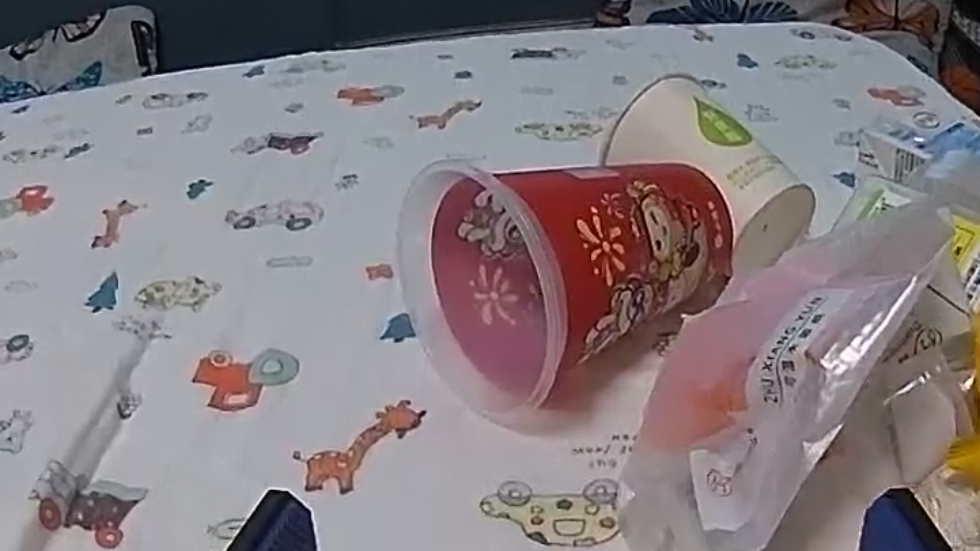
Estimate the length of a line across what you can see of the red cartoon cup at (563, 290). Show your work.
Real span ~ 7.2 cm
Endpoints: (563, 376), (565, 169)
Span in pixels = sqrt((565 - 563)**2 + (376 - 169)**2) = 207 px
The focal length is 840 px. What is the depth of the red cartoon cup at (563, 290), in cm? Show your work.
Distance from the camera = focal length * real span / span in pixels = 840 * 7.2 / 207 = 29.2 cm
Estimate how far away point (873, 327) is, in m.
0.194
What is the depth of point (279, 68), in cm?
60.1
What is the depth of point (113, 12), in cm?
120.0
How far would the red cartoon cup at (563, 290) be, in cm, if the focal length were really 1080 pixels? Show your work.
Distance from the camera = focal length * real span / span in pixels = 1080 * 7.2 / 207 = 37.6 cm
